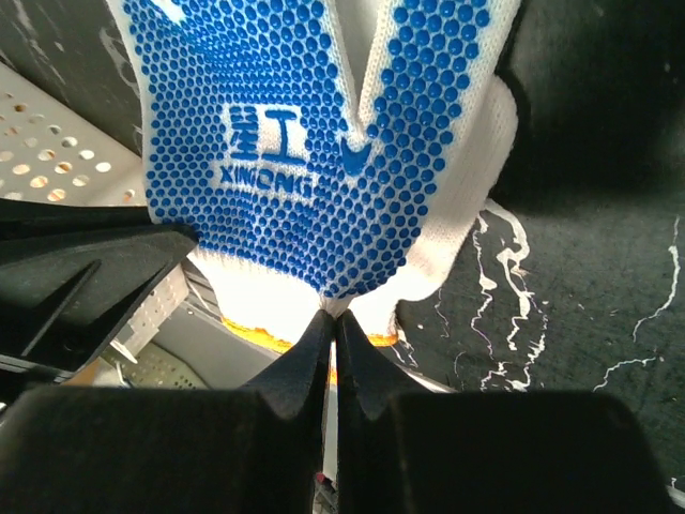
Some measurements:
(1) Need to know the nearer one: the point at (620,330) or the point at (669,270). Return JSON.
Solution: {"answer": "point at (669,270)"}
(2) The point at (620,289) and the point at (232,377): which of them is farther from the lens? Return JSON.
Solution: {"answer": "point at (232,377)"}
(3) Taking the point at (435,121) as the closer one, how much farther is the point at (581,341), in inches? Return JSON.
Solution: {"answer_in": 1.9}
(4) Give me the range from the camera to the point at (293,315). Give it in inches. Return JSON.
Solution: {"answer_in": 6.2}
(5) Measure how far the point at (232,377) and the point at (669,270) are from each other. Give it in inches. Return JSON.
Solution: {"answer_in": 24.0}
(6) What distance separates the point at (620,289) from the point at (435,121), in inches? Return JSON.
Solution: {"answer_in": 3.1}
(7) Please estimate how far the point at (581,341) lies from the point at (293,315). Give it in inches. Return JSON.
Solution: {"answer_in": 4.2}
